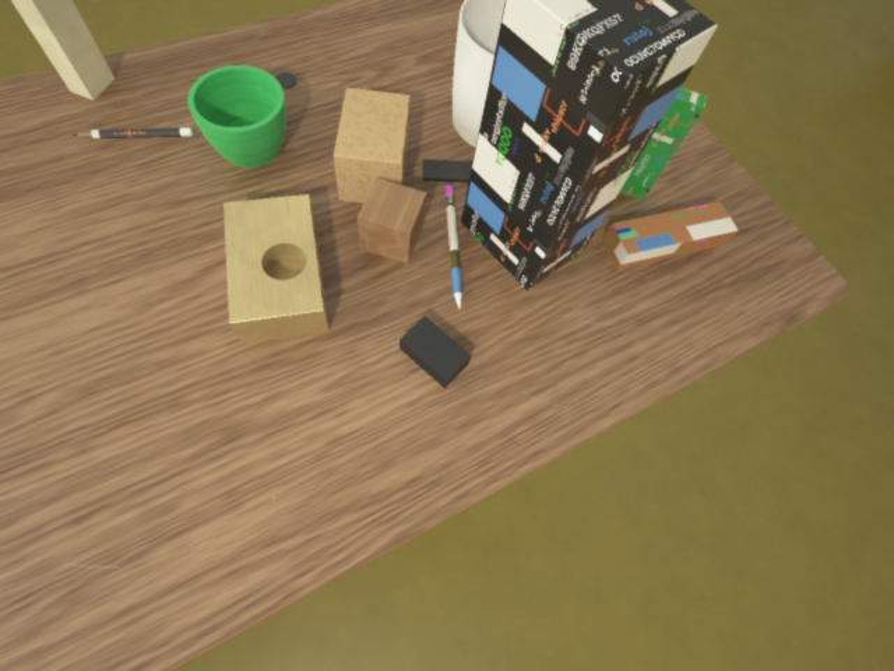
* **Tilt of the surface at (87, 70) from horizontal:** 90 deg
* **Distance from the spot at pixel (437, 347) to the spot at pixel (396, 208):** 11.0 centimetres
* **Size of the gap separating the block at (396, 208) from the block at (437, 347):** 5.6 centimetres
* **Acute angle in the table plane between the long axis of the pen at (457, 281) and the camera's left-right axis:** 86 deg
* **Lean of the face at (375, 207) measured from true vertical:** 90 deg
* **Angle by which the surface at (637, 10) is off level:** 0 deg
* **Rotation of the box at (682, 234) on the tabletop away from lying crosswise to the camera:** 17 deg
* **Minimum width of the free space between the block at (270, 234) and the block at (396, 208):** 3.3 centimetres
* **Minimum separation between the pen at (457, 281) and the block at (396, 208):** 2.0 centimetres
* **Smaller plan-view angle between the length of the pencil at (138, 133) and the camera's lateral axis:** 8 deg
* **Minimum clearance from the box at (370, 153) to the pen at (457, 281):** 3.6 centimetres
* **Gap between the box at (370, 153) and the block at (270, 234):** 2.9 centimetres
